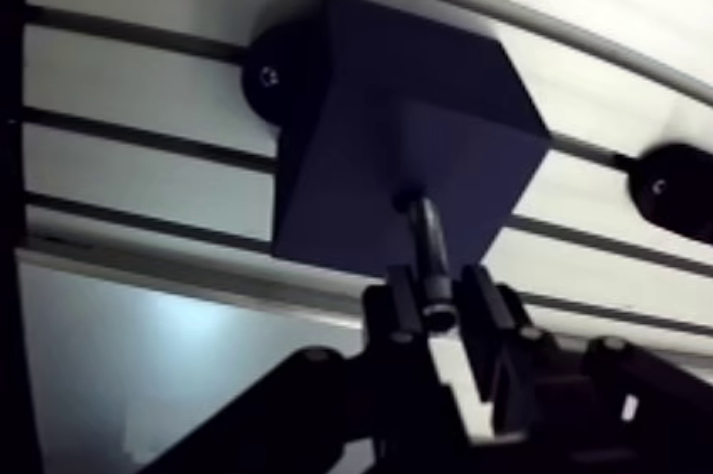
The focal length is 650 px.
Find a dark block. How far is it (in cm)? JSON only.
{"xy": [402, 111], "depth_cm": 18.9}
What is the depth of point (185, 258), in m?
0.326
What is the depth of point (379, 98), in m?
0.186
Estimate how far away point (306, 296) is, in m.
0.342
